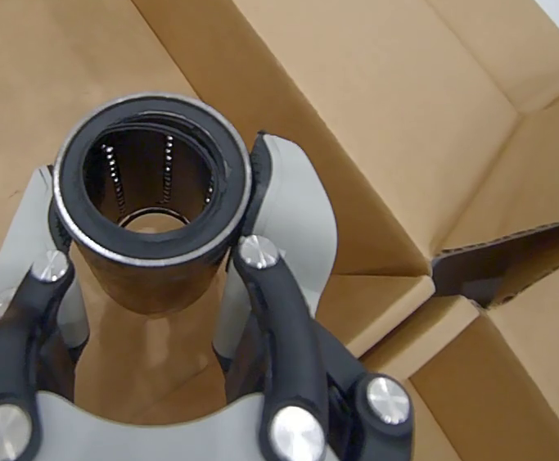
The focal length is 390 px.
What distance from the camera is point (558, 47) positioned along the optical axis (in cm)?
30.9

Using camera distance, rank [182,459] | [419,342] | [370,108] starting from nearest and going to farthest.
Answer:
[182,459] → [419,342] → [370,108]

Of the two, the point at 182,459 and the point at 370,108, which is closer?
the point at 182,459

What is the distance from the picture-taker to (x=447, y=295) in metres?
0.160

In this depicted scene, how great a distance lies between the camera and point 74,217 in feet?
0.294

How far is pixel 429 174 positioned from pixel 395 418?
0.377 feet

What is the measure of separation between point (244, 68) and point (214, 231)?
0.314 ft

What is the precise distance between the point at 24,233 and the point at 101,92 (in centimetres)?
12.6

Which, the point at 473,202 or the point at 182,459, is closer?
the point at 182,459

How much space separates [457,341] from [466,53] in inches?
8.33

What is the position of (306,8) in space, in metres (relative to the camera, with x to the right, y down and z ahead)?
(0.013, -0.099, 0.172)

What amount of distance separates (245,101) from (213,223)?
97mm

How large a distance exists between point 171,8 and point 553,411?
225 mm

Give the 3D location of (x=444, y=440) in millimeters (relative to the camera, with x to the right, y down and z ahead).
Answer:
(78, 100, 226)

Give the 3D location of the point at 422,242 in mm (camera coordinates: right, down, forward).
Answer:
(49, 4, 157)

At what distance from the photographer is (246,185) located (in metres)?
0.104

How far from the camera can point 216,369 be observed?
18.5cm

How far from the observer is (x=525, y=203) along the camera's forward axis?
169mm

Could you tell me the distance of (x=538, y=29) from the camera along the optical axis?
12.04 inches

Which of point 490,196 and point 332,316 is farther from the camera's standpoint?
point 490,196

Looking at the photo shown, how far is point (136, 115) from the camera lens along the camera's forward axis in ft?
0.337

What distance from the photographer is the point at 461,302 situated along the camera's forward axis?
15.6 cm

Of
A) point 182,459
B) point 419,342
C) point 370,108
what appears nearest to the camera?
point 182,459
